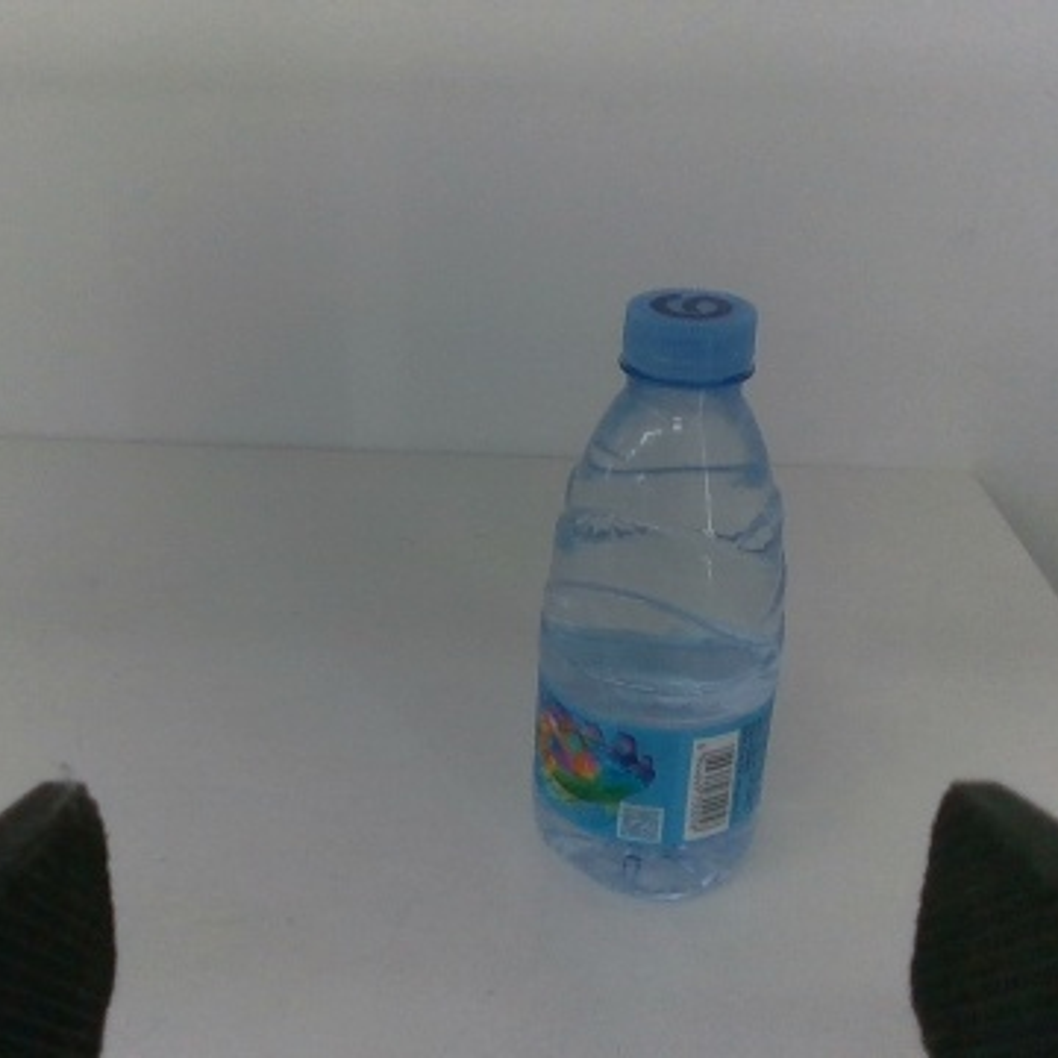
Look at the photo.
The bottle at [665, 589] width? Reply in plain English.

The span of the bottle at [665, 589] from edge to edge is 6 centimetres.

